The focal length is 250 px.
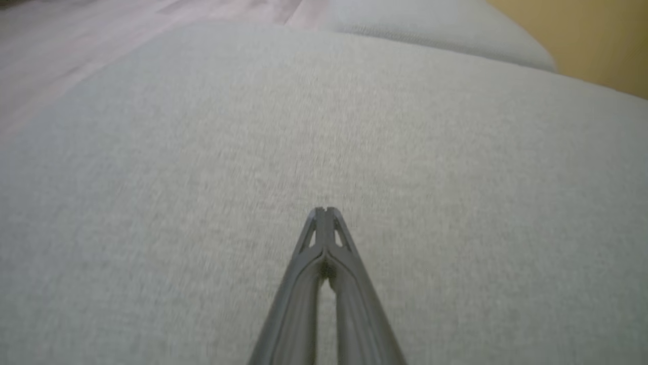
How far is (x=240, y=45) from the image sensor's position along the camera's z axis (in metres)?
0.280

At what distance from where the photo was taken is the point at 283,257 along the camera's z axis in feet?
0.435

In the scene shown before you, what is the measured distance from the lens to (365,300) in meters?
0.063

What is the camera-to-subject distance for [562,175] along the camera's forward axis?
7.33 inches

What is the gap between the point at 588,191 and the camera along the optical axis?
179mm

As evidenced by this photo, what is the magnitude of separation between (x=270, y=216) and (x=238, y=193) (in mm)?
26

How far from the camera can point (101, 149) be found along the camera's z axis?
0.164m

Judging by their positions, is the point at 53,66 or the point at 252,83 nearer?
the point at 252,83

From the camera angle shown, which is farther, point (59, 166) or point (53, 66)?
point (53, 66)

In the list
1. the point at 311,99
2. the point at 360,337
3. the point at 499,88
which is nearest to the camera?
the point at 360,337

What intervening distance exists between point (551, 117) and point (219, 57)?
345 mm

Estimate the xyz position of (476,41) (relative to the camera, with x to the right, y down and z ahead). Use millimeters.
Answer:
(331, -330, 523)

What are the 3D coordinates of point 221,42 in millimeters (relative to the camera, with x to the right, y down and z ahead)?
(-119, -176, 285)

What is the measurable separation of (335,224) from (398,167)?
0.323 feet

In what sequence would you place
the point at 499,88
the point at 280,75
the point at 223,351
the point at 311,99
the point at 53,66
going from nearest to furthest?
1. the point at 223,351
2. the point at 311,99
3. the point at 280,75
4. the point at 499,88
5. the point at 53,66

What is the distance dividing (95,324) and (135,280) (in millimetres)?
24

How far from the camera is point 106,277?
0.391 feet

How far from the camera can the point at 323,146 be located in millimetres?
180

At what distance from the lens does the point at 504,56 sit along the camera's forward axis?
0.525 meters

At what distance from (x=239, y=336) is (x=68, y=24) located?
6.040 feet

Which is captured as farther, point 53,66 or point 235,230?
point 53,66

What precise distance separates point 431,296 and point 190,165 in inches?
6.43

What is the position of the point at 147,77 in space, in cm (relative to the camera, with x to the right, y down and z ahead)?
(-16.5, -10.8, 22.6)
